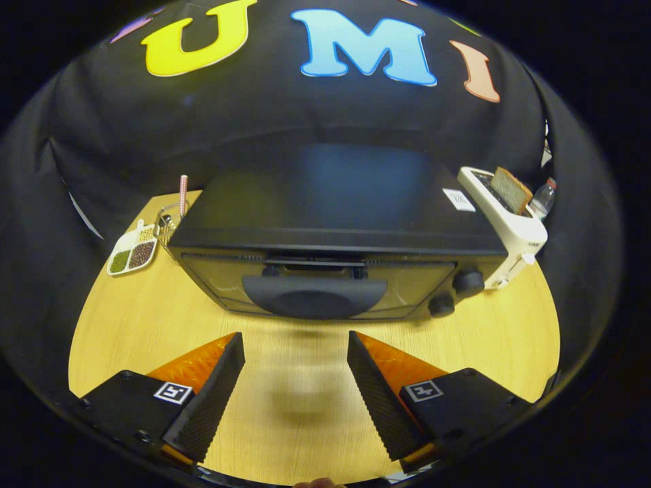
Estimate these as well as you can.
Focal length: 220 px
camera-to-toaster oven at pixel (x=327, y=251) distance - 6 inches
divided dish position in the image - (x=132, y=254)
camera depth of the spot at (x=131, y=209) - 19 inches
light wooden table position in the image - (x=470, y=339)
